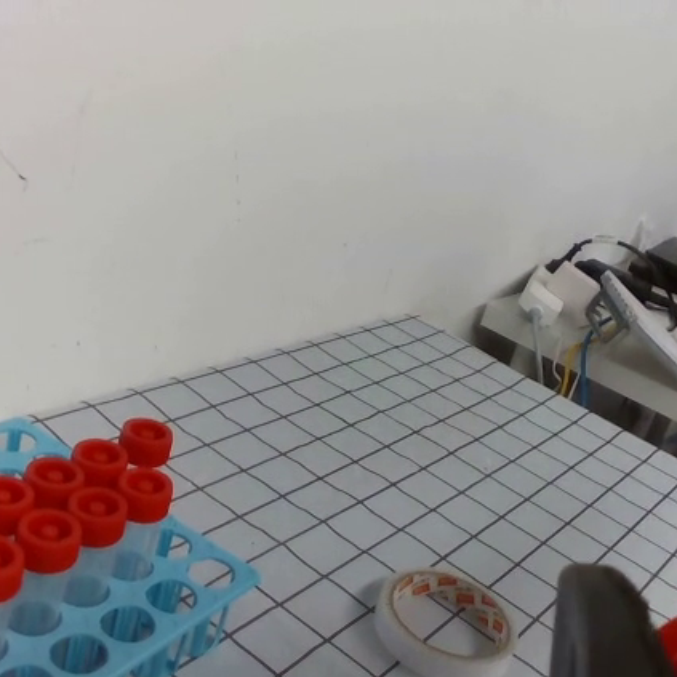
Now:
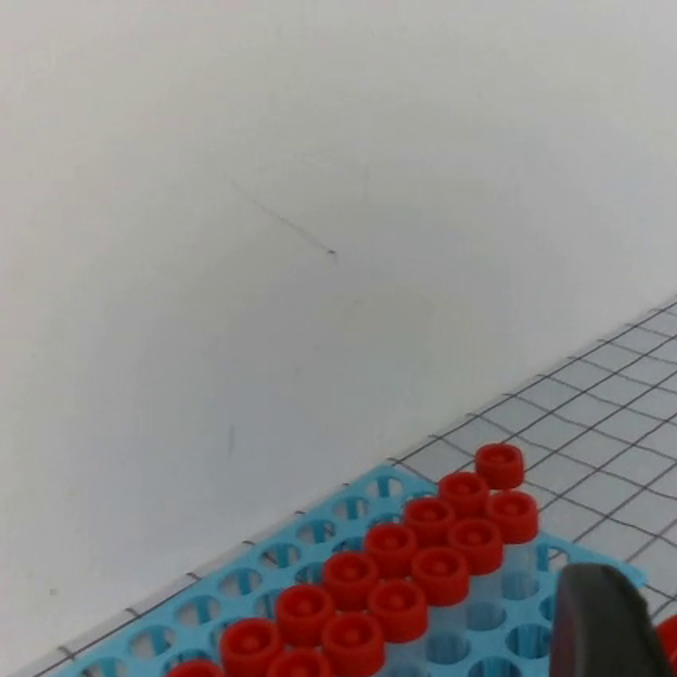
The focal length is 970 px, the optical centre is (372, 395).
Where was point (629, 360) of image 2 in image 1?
[300, 375]
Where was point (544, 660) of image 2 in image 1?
[138, 645]
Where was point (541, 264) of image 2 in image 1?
[239, 259]
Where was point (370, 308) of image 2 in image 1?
[47, 249]
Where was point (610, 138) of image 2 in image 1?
[331, 158]
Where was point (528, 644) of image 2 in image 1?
[126, 627]
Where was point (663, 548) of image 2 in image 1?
[284, 555]
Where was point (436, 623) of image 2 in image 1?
[29, 589]
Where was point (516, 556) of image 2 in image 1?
[137, 535]
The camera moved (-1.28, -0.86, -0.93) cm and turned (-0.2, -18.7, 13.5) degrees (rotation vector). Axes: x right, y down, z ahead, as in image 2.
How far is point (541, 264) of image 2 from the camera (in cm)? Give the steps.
Match in image 1: (239, 259)
Lens distortion: small
With the camera's turn undone = (239, 259) rotated by (0.2, 18.7, -13.5) degrees = (527, 252)
Parallax in x = 527 - 541 = -14 px
Pixels from centre = 527 - 372 = 155 px
Depth = (focal length × move right - pixels from centre × move ahead) / parallax = (970 × (-1.28) - 155 × (-0.93)) / (-14) = (-1241.6 - (-144.15)) / (-14) = -1097.45 / (-14) = 78.4 cm
